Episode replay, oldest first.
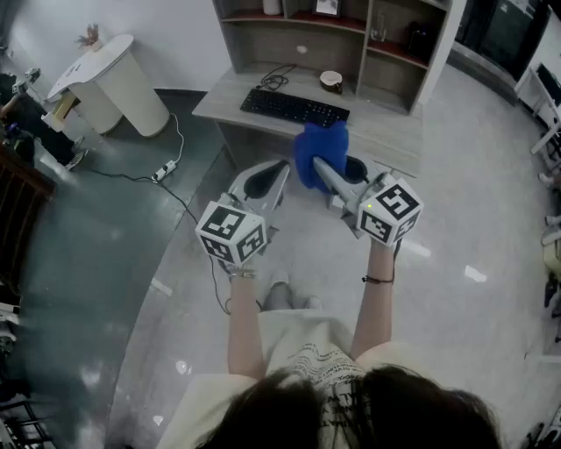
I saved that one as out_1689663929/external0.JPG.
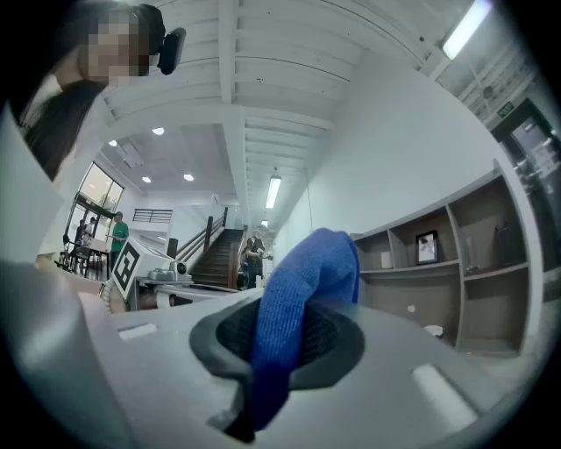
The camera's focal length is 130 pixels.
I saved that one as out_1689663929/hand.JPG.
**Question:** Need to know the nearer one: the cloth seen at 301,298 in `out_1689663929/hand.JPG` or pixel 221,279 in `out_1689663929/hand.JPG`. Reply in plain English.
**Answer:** Between the cloth seen at 301,298 in `out_1689663929/hand.JPG` and pixel 221,279 in `out_1689663929/hand.JPG`, the one that comes first in depth is the cloth seen at 301,298 in `out_1689663929/hand.JPG`.

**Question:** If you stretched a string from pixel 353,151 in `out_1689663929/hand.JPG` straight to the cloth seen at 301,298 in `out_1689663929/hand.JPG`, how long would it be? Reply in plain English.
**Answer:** The straight-line distance between pixel 353,151 in `out_1689663929/hand.JPG` and the cloth seen at 301,298 in `out_1689663929/hand.JPG` is 1.4 m.

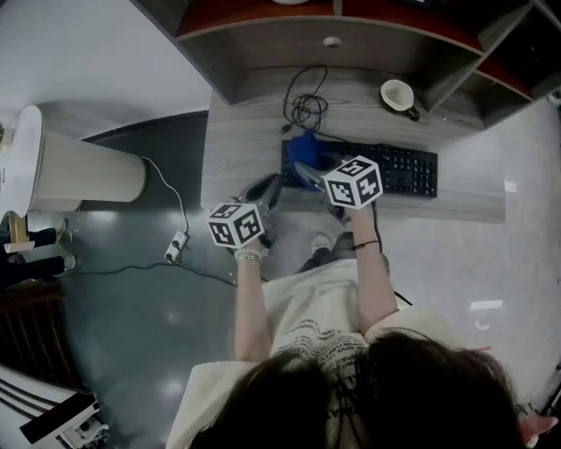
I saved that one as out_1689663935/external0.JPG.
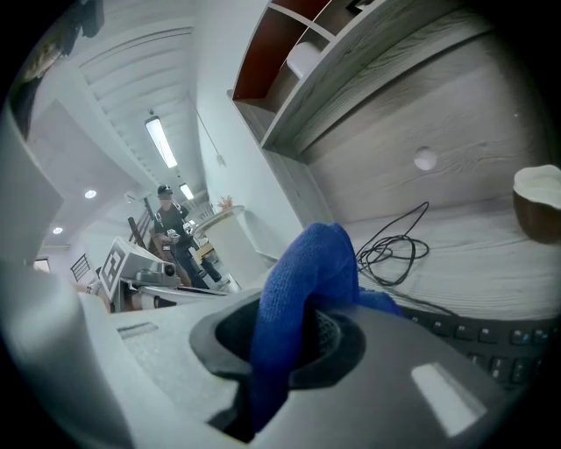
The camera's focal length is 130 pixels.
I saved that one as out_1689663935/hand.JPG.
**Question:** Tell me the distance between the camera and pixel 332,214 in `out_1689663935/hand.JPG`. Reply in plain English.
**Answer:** The picture puts pixel 332,214 in `out_1689663935/hand.JPG` at a depth of 0.4 m.

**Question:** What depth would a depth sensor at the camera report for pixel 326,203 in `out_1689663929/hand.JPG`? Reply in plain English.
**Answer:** Seen from the camera, pixel 326,203 in `out_1689663929/hand.JPG` lies at a depth of 1.6 m.

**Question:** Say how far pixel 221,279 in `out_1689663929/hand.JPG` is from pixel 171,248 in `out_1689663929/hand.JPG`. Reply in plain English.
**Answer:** Pixel 221,279 in `out_1689663929/hand.JPG` and pixel 171,248 in `out_1689663929/hand.JPG` sit about 1.5 m from each other.

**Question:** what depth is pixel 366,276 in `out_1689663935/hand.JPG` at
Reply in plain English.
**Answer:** The estimated depth of pixel 366,276 in `out_1689663935/hand.JPG` from the camera is 0.2 m.

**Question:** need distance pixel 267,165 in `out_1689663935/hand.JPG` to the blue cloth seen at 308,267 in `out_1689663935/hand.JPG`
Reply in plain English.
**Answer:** The real-world distance between pixel 267,165 in `out_1689663935/hand.JPG` and the blue cloth seen at 308,267 in `out_1689663935/hand.JPG` is approximately 0.4 m.

